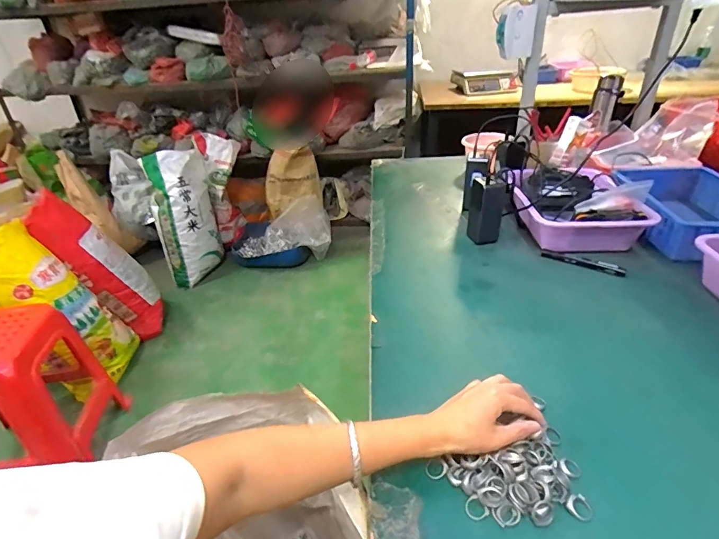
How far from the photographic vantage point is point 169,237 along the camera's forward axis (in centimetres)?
218.1

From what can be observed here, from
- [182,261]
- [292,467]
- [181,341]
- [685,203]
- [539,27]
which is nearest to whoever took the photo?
[292,467]

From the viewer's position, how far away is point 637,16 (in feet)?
7.150

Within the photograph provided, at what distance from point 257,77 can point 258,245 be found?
0.959 metres

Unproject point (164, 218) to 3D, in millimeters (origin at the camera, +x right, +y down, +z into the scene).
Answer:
(-1007, -266, 2147)

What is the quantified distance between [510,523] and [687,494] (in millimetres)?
187

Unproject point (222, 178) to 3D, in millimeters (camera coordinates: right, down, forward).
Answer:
(-750, -497, 2285)

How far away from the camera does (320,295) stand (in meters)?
2.172

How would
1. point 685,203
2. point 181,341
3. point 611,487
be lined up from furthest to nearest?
point 181,341 → point 685,203 → point 611,487

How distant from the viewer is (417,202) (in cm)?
112.8

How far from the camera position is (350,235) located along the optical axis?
255.4 cm

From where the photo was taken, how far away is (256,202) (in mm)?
2658

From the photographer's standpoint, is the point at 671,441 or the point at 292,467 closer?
the point at 292,467

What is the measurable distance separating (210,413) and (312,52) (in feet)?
7.510

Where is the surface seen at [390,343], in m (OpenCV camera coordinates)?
(0.046, 0.114, 0.652)

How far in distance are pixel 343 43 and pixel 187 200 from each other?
1.264m

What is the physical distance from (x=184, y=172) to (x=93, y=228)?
579 mm

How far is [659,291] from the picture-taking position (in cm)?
73.6

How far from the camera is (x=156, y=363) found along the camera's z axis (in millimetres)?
1874

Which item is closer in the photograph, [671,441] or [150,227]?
[671,441]

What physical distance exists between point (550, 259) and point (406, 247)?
285 mm

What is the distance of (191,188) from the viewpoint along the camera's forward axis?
7.093 feet
